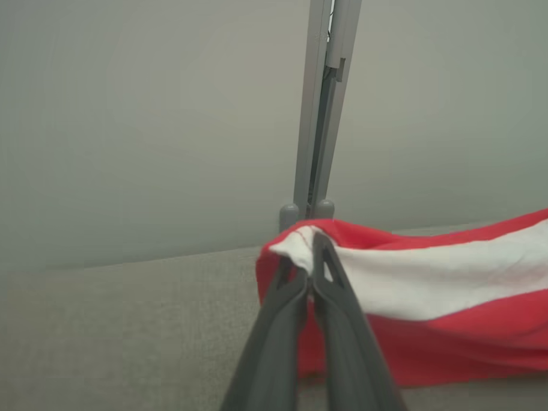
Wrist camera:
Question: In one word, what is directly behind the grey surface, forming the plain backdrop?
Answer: Wall

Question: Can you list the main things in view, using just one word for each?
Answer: Cloth, gripper, posts, surface, wall

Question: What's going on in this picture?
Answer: A dark two-fingered gripper is at the edge of a piece of red and white fabric lying on a grey surface, with metal posts and a plain pale wall behind.

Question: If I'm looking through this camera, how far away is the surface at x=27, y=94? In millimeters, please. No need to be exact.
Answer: 404

